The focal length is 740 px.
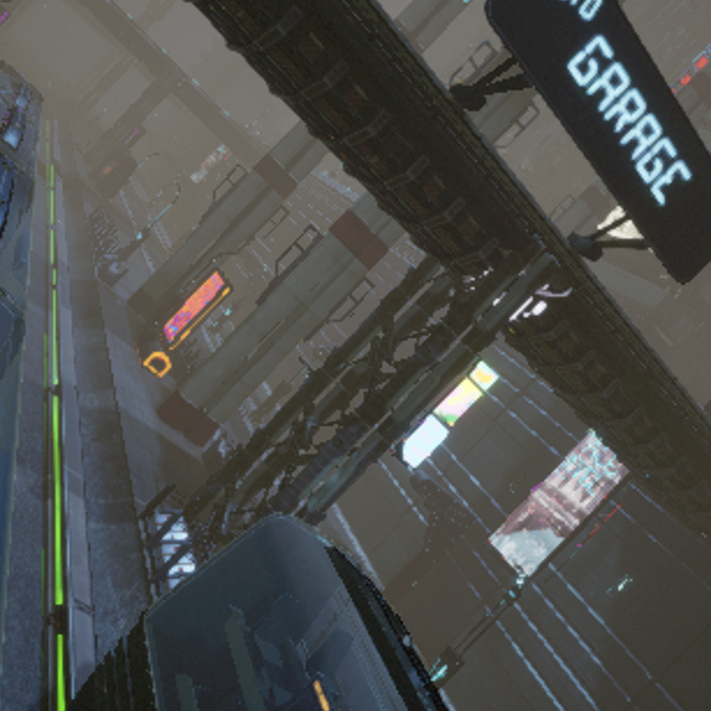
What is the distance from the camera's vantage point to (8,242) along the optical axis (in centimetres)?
3266

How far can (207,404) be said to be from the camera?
2760cm

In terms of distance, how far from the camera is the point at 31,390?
906 inches

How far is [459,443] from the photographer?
34.9 m

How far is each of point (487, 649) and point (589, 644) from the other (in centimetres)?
391

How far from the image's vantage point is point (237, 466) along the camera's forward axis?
20.3 metres

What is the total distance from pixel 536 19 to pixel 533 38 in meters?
0.30

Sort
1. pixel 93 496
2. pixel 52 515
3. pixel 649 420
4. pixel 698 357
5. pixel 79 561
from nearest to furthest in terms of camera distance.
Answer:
pixel 79 561 → pixel 52 515 → pixel 93 496 → pixel 649 420 → pixel 698 357

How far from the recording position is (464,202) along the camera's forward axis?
15.9 metres

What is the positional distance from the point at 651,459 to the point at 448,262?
9.68 metres

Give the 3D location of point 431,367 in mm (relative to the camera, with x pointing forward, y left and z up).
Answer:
(18993, -1857, -168)

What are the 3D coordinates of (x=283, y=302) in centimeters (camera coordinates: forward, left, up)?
(2641, 265, 205)

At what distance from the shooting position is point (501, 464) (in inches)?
1288

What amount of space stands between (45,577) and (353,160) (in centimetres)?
1129

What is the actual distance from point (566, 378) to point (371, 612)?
11208 millimetres

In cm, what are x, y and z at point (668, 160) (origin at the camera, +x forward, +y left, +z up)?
(1453, -606, 388)

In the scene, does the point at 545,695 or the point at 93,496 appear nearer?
the point at 93,496

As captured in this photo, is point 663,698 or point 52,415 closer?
point 52,415

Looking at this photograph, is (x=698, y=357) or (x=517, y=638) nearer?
(x=517, y=638)

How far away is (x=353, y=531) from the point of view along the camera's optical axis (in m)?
36.2

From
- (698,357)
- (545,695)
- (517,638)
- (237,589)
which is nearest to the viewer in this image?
(237,589)

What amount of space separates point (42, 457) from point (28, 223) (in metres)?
21.9

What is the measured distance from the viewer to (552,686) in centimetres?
2607
